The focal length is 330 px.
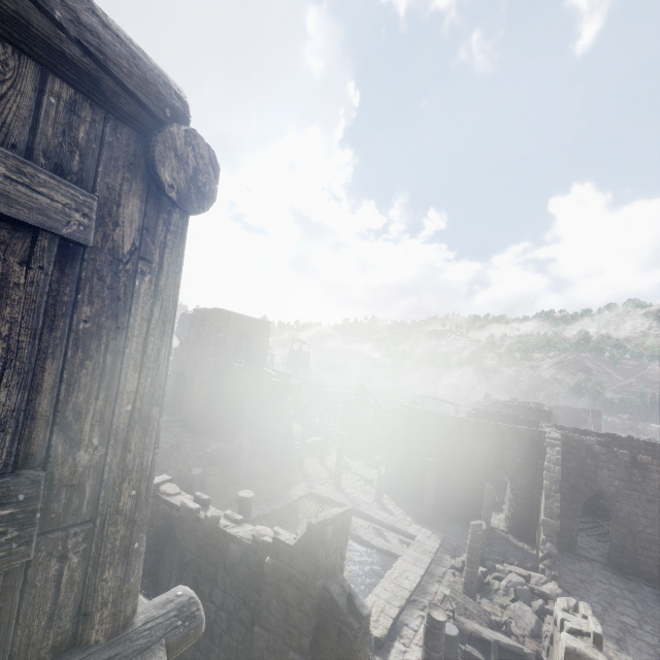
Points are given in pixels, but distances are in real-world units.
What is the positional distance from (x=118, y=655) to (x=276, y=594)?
23.0 ft

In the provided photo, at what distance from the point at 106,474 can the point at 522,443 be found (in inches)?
1013

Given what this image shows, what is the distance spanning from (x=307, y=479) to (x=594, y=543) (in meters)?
19.7

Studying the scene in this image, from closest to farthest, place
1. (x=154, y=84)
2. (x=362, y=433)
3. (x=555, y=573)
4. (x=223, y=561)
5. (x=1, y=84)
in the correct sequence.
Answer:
(x=1, y=84), (x=154, y=84), (x=223, y=561), (x=555, y=573), (x=362, y=433)

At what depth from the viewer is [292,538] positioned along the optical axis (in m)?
7.44

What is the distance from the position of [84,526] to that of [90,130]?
5.81ft

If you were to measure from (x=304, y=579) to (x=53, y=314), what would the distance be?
7.71 m

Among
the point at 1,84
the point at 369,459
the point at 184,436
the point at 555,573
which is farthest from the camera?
the point at 369,459

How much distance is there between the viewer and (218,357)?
28.3m

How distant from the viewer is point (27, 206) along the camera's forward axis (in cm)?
118

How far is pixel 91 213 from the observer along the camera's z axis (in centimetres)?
138

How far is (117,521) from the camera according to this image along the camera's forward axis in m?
1.59

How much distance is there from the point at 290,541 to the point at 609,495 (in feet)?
71.4

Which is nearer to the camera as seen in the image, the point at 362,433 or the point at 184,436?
the point at 184,436

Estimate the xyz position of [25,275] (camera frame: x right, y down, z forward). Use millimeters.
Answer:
(-1147, -204, 1242)

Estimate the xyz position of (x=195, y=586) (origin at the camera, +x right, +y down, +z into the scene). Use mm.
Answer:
(-3575, 6807, 8766)

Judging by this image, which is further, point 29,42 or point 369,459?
point 369,459

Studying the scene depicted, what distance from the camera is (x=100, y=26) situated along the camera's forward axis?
1.41m

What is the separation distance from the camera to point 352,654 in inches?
253

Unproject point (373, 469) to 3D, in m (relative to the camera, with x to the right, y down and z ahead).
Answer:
(4.12, 13.14, 31.03)

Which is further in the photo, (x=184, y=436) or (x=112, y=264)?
(x=184, y=436)

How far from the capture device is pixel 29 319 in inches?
49.1

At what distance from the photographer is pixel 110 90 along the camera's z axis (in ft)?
4.82
